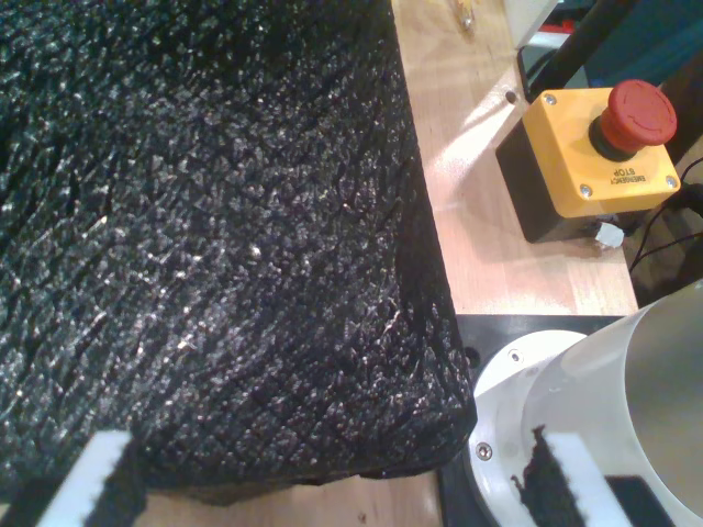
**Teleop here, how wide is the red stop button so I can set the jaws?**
4 centimetres.

